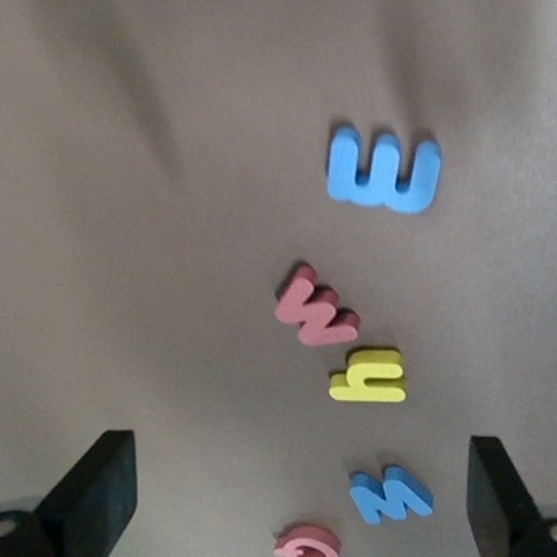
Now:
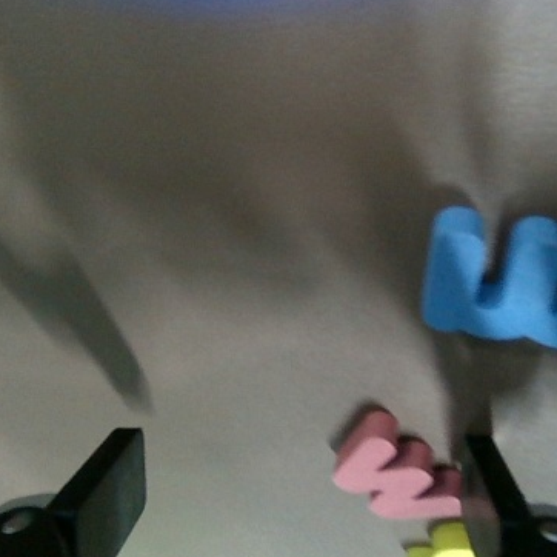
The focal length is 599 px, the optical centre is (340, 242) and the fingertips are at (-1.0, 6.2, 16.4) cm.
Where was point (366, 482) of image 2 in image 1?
[296, 314]
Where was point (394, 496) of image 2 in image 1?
[314, 325]
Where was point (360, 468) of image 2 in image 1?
[292, 302]
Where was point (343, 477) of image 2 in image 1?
[282, 311]
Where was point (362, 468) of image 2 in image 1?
[293, 302]
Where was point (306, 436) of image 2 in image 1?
[259, 286]
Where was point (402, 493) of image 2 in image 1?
[319, 323]
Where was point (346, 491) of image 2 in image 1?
[284, 323]
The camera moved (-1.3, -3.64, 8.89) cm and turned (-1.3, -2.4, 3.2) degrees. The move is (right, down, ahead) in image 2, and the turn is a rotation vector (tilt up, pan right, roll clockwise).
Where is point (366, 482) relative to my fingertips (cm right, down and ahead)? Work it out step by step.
Match in image 1: (296, 314)
Lens distortion: small
With the camera's turn undone = (296, 314) rotated by (1.3, 2.4, -3.2) degrees = (325, 302)
Shift in y = 302 − 482 = -180 px
Pixels from centre = 302 − 242 = 60 px
Depth = (focal length × move down − pixels from centre × move ahead) / shift = (599 × (-3.64) − 60 × 8.89) / (-180) = (-2180.36 − 533.4) / (-180) = -2713.76 / (-180) = 15.1 cm
Right of the camera = (x − centre x) × depth / focal length = (366 − 340) × 15.1 / 599 = 0.7 cm
Down from the camera = (y − centre y) × depth / focal length = (482 − 242) × 15.1 / 599 = 6.1 cm
Offset = (right, down, depth) − fingertips = (0.7, 6.1, 15.1) − (-1.0, 6.2, 16.4) = (1.7, -0.1, -1.3) cm
Is that point where the fingertips would close? yes
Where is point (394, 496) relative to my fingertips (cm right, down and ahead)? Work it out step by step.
Match in image 1: (314, 325)
Lens distortion: small
With the camera's turn undone = (314, 325) rotated by (1.3, 2.4, -3.2) degrees = (343, 312)
Shift in y = 312 − 496 = -184 px
Pixels from centre = 312 − 242 = 70 px
Depth = (focal length × move down − pixels from centre × move ahead) / shift = (599 × (-3.64) − 70 × 8.89) / (-184) = (-2180.36 − 622.3) / (-184) = -2802.66 / (-184) = 15.2 cm
Right of the camera = (x − centre x) × depth / focal length = (394 − 340) × 15.2 / 599 = 1.4 cm
Down from the camera = (y − centre y) × depth / focal length = (496 − 242) × 15.2 / 599 = 6.4 cm
Offset = (right, down, depth) − fingertips = (1.4, 6.4, 15.2) − (-1.0, 6.2, 16.4) = (2.4, 0.2, -1.2) cm
Is that point where the fingertips would close? maybe
